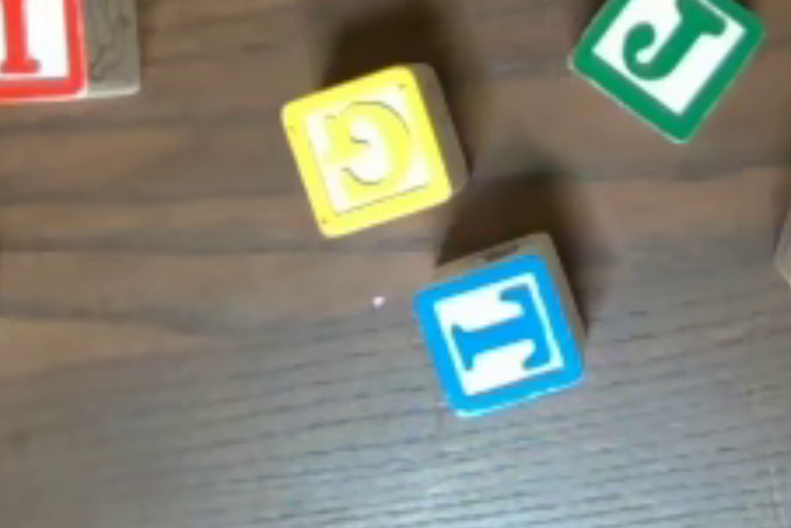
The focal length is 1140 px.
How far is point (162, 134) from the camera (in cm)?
27.8
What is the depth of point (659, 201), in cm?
26.8
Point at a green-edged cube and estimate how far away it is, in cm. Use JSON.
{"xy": [670, 43], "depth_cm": 23.3}
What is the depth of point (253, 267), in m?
0.280
